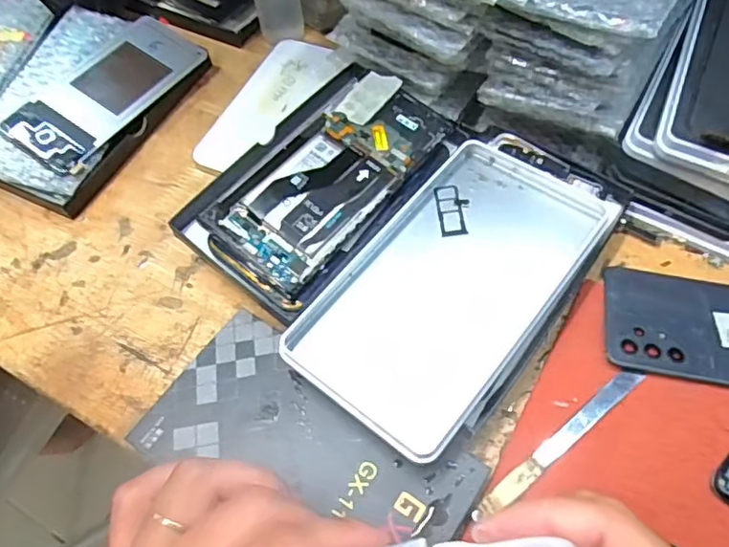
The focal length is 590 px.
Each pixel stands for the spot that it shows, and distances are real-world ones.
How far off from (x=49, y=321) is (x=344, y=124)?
223mm

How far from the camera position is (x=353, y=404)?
0.290m

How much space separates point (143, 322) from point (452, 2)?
10.54 inches

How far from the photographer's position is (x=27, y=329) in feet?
1.192

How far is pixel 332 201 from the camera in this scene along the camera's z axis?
35.3 cm

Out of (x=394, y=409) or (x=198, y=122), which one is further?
(x=198, y=122)

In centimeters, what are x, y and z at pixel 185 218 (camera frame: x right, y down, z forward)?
(-10.8, -3.3, 35.2)

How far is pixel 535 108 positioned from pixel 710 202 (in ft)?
0.404

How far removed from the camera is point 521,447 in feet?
1.030

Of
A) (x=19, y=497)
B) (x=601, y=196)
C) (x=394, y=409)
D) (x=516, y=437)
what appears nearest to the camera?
(x=394, y=409)

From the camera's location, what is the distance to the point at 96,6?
18.08 inches

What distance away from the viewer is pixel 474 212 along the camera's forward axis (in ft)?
1.158

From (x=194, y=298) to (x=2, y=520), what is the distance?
0.435m

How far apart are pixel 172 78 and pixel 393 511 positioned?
1.120 feet

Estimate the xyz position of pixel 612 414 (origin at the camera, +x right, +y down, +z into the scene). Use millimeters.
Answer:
(136, 77, 320)

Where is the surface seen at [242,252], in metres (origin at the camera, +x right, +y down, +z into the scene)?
(-0.070, -0.012, 0.338)

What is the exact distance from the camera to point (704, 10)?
36.8 cm

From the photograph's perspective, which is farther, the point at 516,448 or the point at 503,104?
the point at 503,104

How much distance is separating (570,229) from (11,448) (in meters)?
0.605

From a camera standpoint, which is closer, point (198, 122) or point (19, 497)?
point (198, 122)

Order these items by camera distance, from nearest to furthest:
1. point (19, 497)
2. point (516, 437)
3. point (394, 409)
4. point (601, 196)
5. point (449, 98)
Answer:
1. point (394, 409)
2. point (516, 437)
3. point (601, 196)
4. point (449, 98)
5. point (19, 497)

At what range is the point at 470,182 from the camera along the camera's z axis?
0.363m

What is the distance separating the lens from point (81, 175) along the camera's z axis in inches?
15.63
